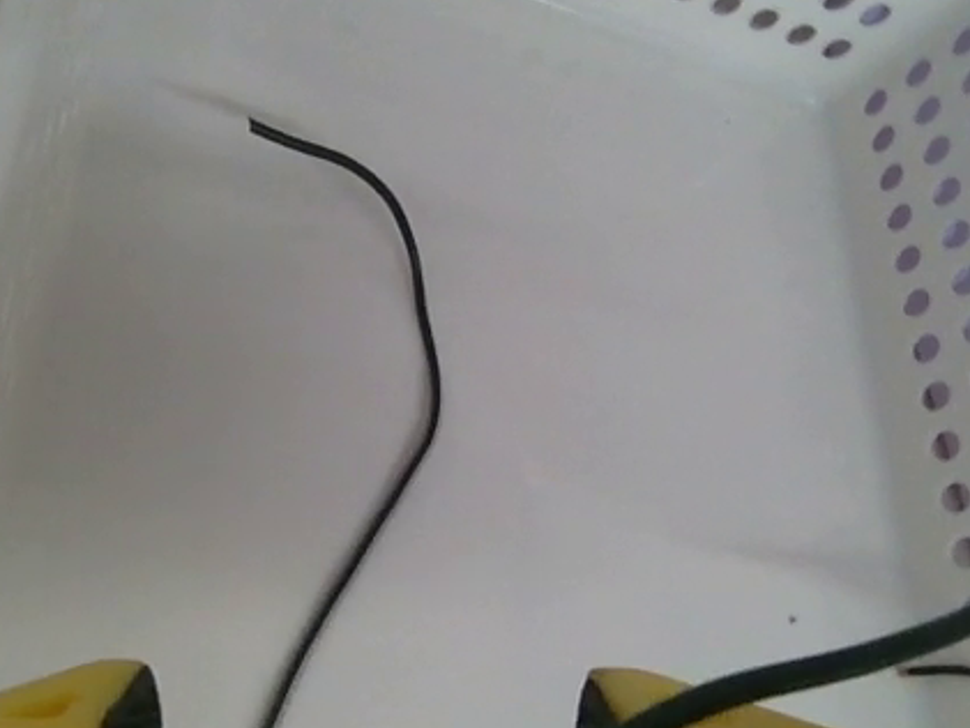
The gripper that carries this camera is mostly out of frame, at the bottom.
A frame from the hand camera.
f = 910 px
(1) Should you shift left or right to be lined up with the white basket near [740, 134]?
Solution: right
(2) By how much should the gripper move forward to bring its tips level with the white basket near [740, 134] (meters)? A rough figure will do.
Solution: 0.22
